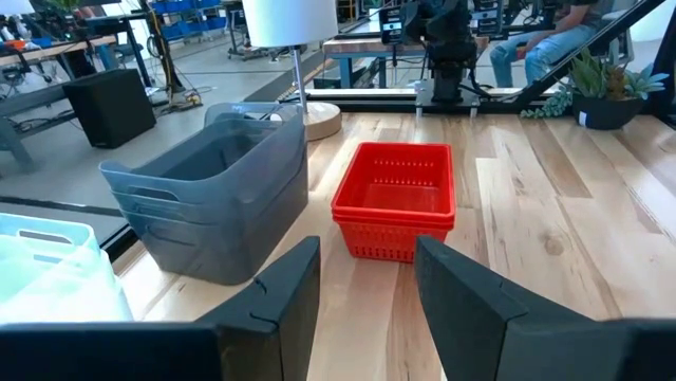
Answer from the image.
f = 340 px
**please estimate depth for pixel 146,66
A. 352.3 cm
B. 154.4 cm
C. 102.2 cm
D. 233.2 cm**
A

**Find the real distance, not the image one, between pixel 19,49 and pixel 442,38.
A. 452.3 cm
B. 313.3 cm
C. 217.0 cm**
B

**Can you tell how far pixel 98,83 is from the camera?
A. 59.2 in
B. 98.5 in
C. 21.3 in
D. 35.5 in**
B

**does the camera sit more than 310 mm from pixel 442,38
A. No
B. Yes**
B

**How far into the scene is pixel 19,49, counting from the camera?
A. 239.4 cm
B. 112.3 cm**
A

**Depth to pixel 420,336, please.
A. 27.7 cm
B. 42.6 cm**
A

